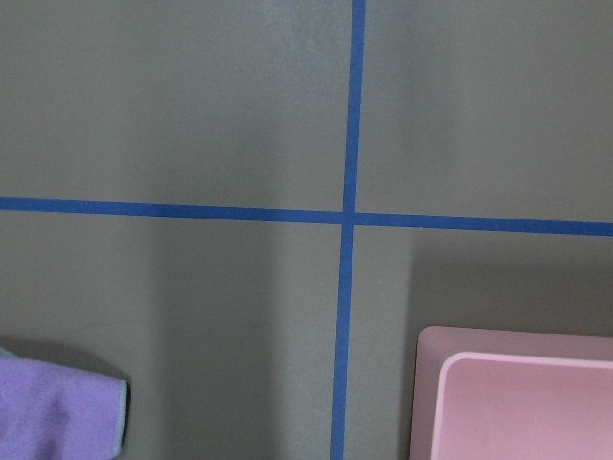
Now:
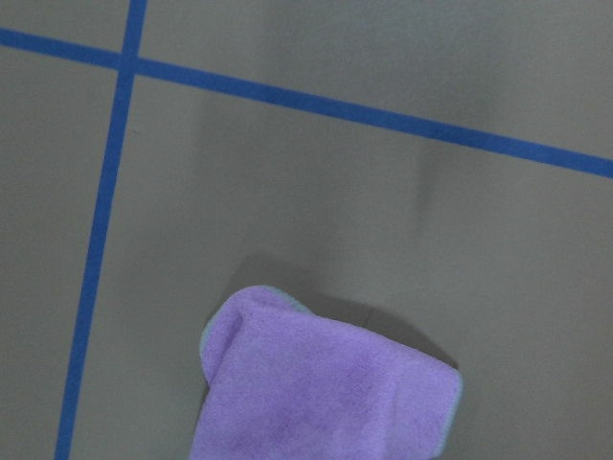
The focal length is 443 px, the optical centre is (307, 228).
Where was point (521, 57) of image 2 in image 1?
[122, 148]
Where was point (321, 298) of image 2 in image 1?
[20, 344]
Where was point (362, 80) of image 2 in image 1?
[19, 182]
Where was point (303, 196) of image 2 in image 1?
out of view
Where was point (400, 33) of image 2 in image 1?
[38, 146]
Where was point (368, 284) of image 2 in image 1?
[51, 327]
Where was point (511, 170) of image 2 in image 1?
[133, 226]
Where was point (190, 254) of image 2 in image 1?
out of view
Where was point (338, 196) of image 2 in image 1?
[17, 266]
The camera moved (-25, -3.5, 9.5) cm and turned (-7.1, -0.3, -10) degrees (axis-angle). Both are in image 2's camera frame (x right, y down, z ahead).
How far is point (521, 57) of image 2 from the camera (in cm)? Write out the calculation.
Match in image 1: (122, 148)
Lens distortion: small
With the camera's turn undone = (122, 148) rotated by (7.1, 0.3, 10) degrees = (140, 58)
Shift in x = 140 − 521 = -381 px
Pixels from centre = 140 − 307 = -167 px
Depth = (focal length × move right − pixels from centre × move ahead) ÷ shift = (443 × (-25) − (-167) × 9.5) ÷ (-381) = (-11075 − (-1586.5)) ÷ (-381) = -9488.5 ÷ (-381) = 24.9 cm
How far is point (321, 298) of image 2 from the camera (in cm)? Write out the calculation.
Match in image 1: (20, 344)
Lens distortion: small
With the camera's turn undone = (20, 344) rotated by (7.1, 0.3, 10) degrees = (17, 237)
Shift in x = 17 − 321 = -304 px
Pixels from centre = 17 − 307 = -290 px
Depth = (focal length × move right − pixels from centre × move ahead) ÷ shift = (443 × (-25) − (-290) × 9.5) ÷ (-304) = (-11075 − (-2755)) ÷ (-304) = -8320 ÷ (-304) = 27.4 cm
